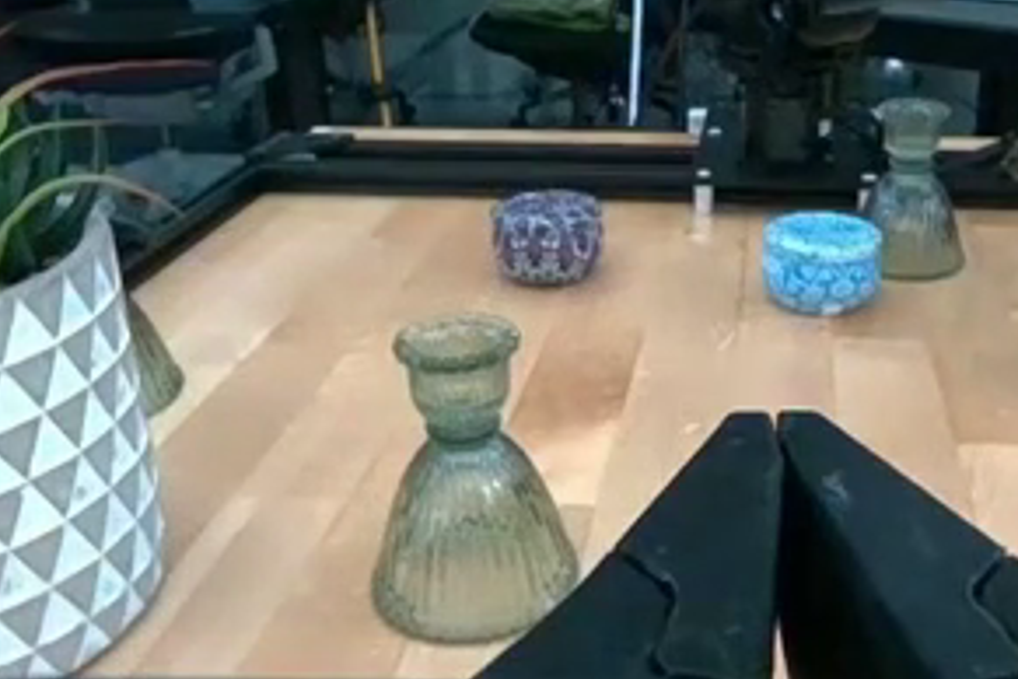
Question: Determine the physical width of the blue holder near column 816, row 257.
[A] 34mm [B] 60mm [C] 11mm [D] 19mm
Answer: B

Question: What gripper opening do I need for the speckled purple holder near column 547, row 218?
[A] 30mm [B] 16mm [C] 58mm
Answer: C

